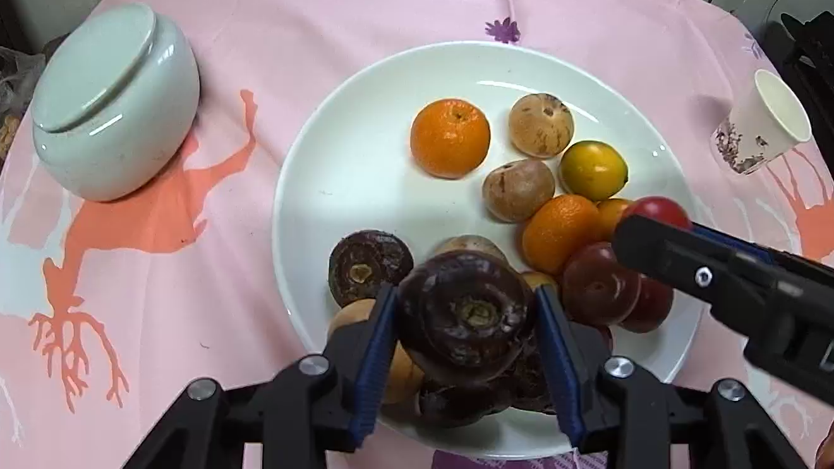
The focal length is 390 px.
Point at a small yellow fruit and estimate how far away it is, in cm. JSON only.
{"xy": [592, 170], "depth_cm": 21.9}
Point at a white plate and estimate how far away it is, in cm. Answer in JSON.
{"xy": [347, 176], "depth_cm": 21.8}
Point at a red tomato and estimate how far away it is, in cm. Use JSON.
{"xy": [659, 207], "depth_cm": 13.6}
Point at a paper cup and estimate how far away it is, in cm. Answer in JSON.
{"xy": [768, 122], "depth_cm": 22.9}
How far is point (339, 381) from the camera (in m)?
0.073
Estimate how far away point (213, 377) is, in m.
0.156
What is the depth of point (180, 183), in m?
0.201
